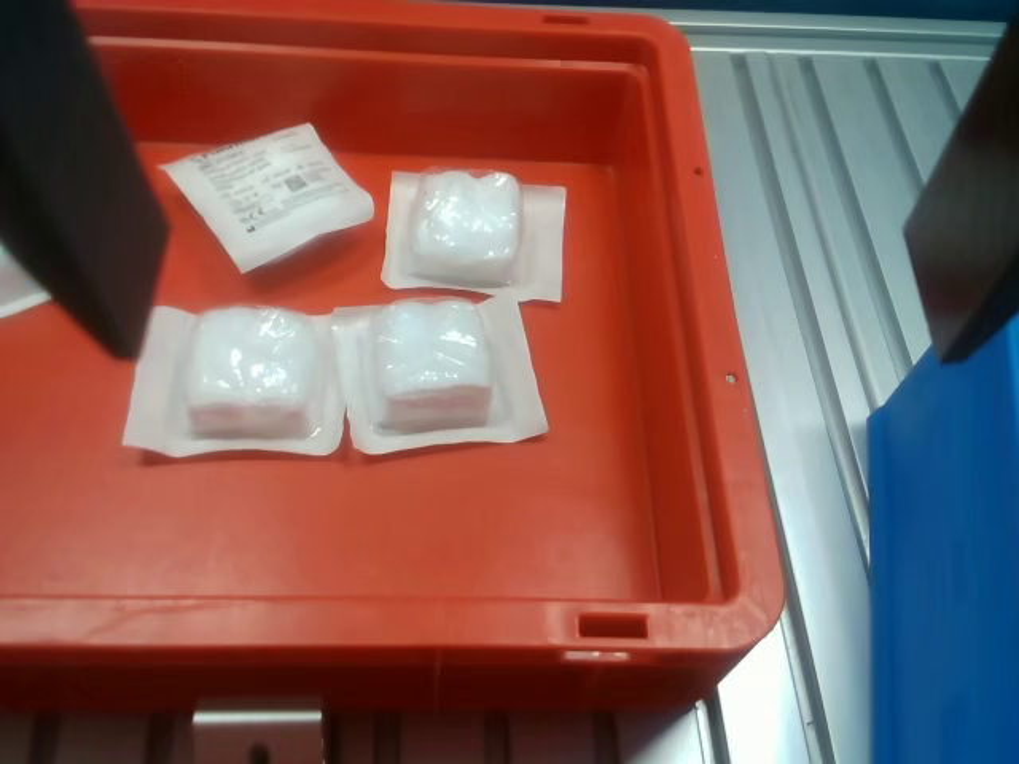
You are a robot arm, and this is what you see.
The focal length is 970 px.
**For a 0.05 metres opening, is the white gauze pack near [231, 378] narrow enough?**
No

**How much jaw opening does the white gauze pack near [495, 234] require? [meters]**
0.057 metres

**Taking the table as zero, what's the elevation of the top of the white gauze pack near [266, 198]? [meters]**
0.031 metres

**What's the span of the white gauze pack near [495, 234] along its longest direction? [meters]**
0.085 metres

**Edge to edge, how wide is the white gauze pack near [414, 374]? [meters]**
0.083 metres

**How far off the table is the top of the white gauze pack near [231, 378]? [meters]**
0.030 metres

